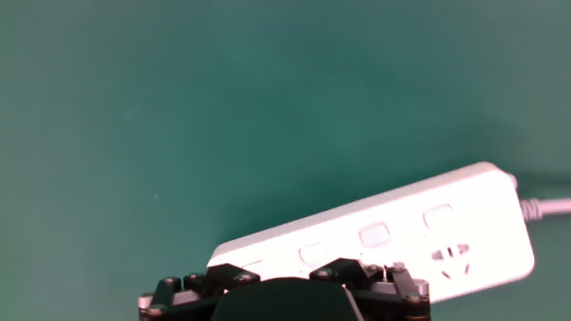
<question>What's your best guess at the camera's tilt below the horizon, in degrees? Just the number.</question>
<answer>77</answer>
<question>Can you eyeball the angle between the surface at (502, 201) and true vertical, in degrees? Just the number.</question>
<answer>87</answer>
